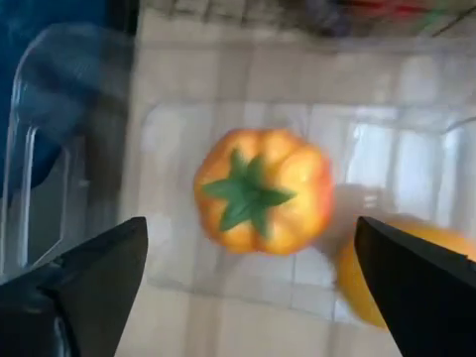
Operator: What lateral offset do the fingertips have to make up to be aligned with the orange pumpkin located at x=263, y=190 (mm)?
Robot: right 10 mm
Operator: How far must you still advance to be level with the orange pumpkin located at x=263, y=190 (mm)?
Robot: 65 mm
